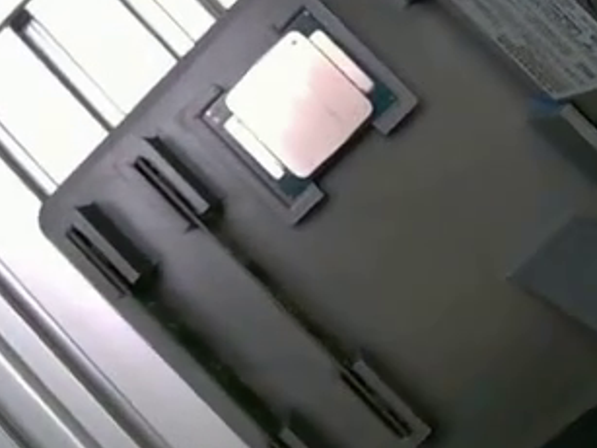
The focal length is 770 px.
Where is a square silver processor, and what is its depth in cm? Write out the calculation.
Location: (300, 102)
Endpoints: (260, 143), (345, 57)
Apparent size = √((345 - 260)² + (143 - 57)²) = 121 px
Real size ≈ 4.3 cm
Distance = focal length × real size / apparent size = 770 × 4.3 / 121 = 27.4 cm
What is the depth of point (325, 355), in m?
0.271
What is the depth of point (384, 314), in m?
0.284
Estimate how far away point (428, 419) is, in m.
0.284
